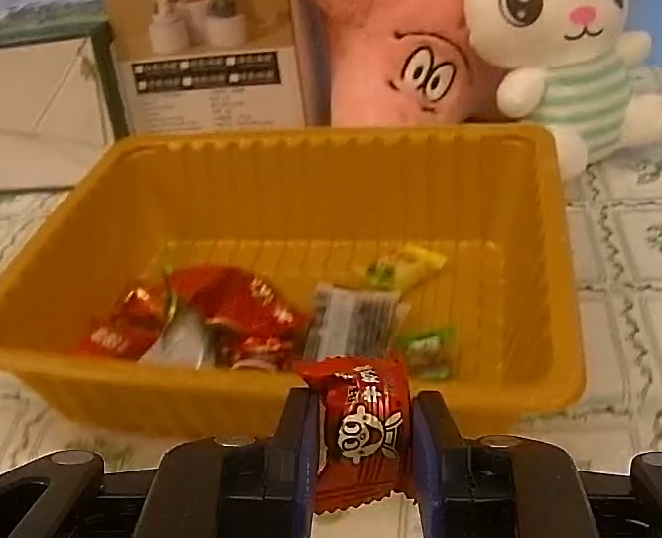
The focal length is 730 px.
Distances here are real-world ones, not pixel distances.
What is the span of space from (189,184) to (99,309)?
0.102 m

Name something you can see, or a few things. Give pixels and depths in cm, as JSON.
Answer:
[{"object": "red wrapped candy", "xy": [363, 424], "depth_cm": 13.8}, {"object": "orange tray", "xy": [550, 270], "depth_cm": 30.6}]

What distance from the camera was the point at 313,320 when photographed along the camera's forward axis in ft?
1.188

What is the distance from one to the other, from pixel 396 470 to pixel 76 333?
0.289 meters

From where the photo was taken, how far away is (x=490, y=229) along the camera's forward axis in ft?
1.405

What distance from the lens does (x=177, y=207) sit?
0.469 meters

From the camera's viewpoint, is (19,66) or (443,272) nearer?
(443,272)

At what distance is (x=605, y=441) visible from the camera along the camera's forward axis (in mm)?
311

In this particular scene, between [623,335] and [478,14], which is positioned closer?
[623,335]

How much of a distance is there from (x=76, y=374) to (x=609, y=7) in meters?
0.384

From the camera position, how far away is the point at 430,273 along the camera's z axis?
1.371 feet

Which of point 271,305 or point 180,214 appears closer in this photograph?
point 271,305

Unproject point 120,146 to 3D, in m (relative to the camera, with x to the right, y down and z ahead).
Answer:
(-0.135, -0.077, 0.460)

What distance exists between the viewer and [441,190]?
42.7 centimetres

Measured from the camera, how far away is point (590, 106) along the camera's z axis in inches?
17.95

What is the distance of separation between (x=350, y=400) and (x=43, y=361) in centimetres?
20.1

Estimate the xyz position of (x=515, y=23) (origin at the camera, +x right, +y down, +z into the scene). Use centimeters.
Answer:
(11.5, -15.3, 43.7)

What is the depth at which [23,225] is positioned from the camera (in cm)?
52.1
